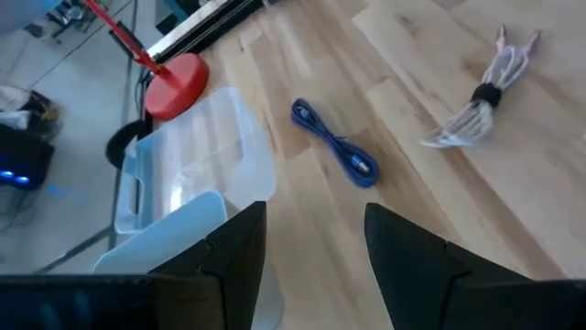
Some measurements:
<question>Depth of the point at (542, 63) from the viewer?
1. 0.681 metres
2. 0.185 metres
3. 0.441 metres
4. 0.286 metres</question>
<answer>4</answer>
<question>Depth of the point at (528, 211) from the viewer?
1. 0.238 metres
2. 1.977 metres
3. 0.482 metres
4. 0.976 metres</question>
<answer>1</answer>
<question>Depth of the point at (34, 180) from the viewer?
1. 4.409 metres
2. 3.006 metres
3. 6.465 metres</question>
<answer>2</answer>
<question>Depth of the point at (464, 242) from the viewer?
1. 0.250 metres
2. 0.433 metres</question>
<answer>1</answer>
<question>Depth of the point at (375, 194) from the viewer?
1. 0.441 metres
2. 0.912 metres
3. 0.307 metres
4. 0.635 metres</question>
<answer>3</answer>
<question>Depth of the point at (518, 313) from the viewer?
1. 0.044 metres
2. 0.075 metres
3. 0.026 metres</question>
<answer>1</answer>
